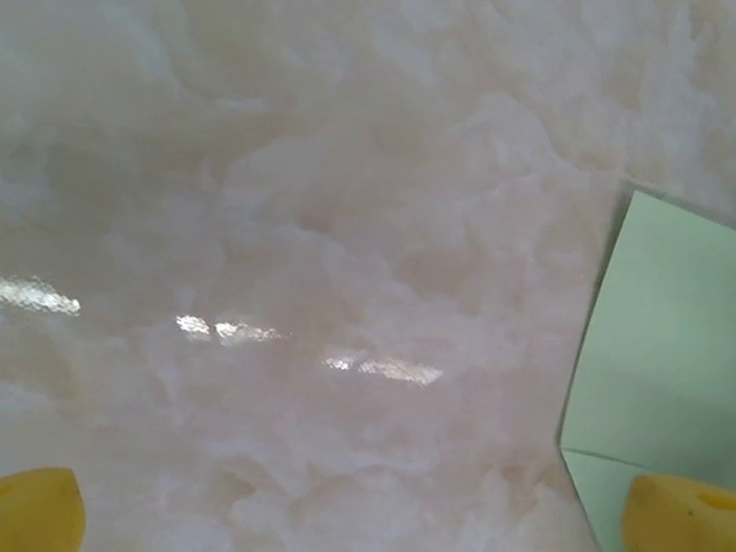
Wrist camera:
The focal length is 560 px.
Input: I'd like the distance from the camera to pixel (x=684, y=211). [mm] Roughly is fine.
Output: 223
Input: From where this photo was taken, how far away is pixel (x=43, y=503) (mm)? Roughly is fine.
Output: 81
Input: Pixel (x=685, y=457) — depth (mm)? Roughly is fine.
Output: 225
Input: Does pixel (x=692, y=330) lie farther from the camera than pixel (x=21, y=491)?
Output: Yes
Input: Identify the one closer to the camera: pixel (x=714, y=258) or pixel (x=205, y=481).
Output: pixel (x=205, y=481)
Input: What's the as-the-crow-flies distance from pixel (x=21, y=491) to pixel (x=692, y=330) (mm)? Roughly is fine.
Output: 234
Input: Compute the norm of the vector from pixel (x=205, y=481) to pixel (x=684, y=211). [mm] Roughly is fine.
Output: 202
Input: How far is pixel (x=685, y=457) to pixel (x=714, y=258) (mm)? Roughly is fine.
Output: 82
